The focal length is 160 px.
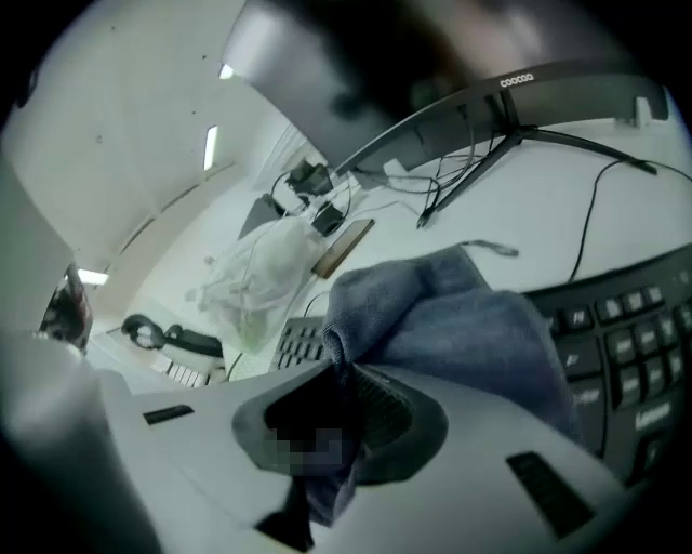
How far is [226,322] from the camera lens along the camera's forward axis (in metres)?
0.25

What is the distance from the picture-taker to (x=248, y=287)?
26.2 centimetres

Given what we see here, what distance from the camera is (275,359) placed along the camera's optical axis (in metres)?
0.19

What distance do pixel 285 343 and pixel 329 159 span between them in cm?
30.4

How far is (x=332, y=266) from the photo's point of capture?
28.1 centimetres

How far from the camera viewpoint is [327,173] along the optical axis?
131.1cm

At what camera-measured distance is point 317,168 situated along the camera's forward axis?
1.31 metres

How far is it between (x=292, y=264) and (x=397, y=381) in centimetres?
27.2

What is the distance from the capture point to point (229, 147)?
2.78 m

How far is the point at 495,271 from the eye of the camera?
10.3 centimetres

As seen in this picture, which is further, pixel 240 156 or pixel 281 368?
pixel 240 156

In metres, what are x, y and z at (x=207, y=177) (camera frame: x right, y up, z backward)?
(-3.411, 2.431, -2.883)

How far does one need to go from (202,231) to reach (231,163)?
78.74 inches

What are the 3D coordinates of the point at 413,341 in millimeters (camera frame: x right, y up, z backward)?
(46, -44, -105)

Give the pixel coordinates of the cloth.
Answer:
(465, 326)

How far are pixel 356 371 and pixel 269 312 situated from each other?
0.23 metres

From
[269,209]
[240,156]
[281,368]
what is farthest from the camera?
[240,156]

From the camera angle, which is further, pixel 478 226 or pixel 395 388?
pixel 478 226
